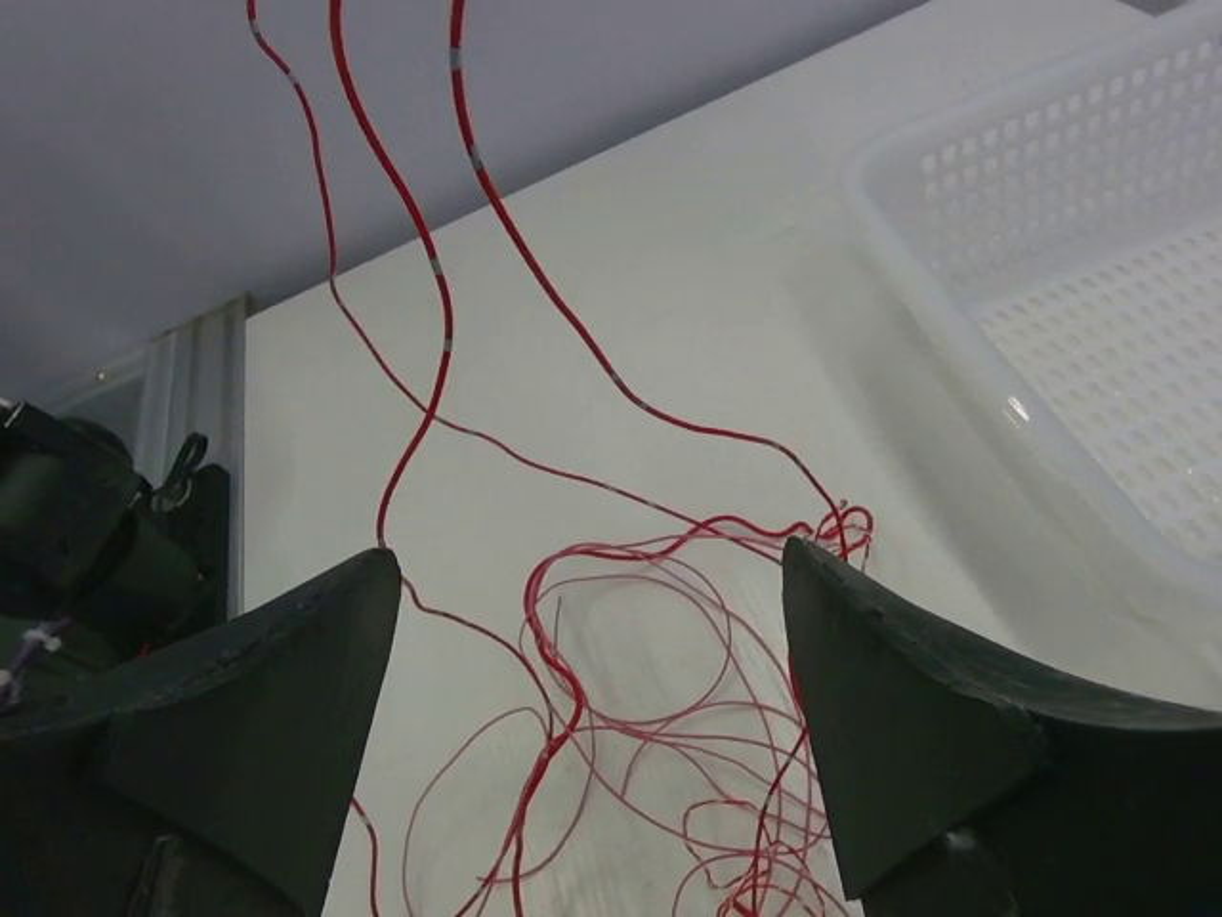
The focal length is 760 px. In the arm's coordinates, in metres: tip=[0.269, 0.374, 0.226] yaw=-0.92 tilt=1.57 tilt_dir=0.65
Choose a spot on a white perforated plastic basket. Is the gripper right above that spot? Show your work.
White perforated plastic basket: pixel (1041, 218)
Where the gripper would land: (728, 827)
Offset right in the picture ≈ 0.198 m
Offset up in the picture ≈ 0.260 m
Picture right, in the arm's axes = (cos(yaw), sin(yaw)) = (cos(-0.92), sin(-0.92)) = (0.606, -0.796)
Picture up, in the arm's axes = (-sin(yaw), cos(yaw)) = (0.796, 0.606)
Move = offset right × picture right + offset up × picture up = 0.198 × (0.606, -0.796) + 0.260 × (0.796, 0.606) = (0.327, 0.000) m
Target = tip + move = (0.269, 0.374) + (0.327, 0.000) = (0.596, 0.374) m
Distance to move = √(0.327² + 0.000²) = 0.327 m
Lined up (within 0.02 m)? 0.327 ≥ 0.02, so no
